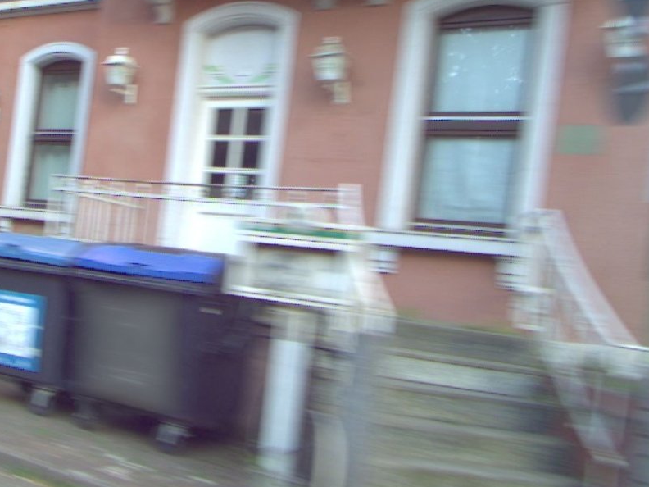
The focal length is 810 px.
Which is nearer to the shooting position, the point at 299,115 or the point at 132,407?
the point at 132,407

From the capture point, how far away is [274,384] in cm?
530

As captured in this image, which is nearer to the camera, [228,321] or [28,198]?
[228,321]

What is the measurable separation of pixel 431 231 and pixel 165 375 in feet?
10.5

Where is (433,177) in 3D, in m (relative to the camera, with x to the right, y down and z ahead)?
(0.98, -0.59, 8.00)

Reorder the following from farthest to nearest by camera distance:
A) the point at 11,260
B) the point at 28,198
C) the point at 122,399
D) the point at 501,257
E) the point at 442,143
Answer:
the point at 28,198 → the point at 442,143 → the point at 501,257 → the point at 11,260 → the point at 122,399

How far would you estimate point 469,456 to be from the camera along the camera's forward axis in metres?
5.03

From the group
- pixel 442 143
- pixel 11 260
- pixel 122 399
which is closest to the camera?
pixel 122 399

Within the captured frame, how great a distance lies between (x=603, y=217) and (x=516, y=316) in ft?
3.33

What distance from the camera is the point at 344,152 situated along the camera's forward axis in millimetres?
8161

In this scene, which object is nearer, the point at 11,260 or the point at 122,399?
the point at 122,399

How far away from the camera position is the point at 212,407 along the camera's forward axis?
586cm

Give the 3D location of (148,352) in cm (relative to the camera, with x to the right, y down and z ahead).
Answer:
(-127, 76, 569)

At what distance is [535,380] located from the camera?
5.65 meters

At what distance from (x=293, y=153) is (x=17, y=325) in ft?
11.0

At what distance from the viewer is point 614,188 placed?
23.5ft

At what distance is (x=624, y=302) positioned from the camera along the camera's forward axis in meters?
7.04

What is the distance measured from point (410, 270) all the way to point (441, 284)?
321 mm

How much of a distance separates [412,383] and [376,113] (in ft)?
10.9

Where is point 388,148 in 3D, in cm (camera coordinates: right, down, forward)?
(57, -86, 798)

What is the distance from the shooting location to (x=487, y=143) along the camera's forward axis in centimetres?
787

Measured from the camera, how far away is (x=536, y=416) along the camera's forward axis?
17.6 feet

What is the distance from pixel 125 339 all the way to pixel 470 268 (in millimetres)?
3258
